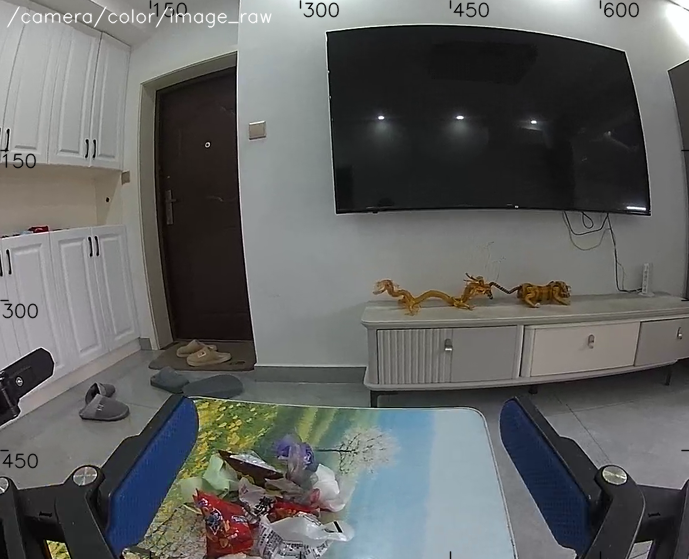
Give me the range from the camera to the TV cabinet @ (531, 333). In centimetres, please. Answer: 129 centimetres
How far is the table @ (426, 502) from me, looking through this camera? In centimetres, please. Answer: 36 centimetres
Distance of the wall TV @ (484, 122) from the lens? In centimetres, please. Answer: 139 centimetres
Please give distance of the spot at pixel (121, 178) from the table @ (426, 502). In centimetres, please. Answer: 273 centimetres
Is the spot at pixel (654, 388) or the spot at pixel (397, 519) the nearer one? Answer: the spot at pixel (397, 519)
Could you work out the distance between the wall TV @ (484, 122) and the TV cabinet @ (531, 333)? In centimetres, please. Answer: 91 centimetres
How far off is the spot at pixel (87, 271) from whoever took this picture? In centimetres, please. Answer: 188 centimetres
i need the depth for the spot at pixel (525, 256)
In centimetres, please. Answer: 151 centimetres
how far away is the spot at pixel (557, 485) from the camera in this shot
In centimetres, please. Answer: 7 centimetres
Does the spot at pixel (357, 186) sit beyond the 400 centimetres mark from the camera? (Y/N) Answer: N
